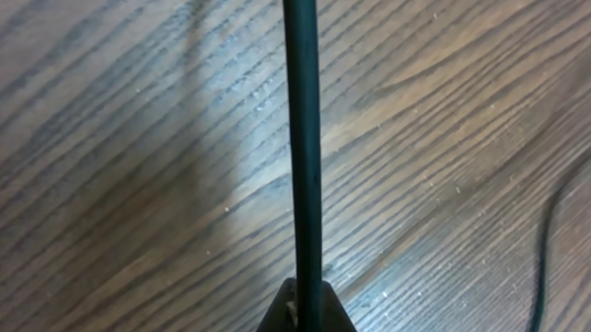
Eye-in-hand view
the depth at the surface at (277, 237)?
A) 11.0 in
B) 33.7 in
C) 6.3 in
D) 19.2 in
C) 6.3 in

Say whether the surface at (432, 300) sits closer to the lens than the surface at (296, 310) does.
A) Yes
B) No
B) No

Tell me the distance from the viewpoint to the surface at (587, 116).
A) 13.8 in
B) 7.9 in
B) 7.9 in

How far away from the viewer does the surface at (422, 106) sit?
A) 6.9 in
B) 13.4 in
A) 6.9 in

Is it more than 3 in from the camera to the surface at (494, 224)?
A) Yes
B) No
A) Yes

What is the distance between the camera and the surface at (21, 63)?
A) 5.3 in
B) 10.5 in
A) 5.3 in

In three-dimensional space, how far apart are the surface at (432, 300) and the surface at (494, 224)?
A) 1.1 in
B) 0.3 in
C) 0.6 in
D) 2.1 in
D) 2.1 in

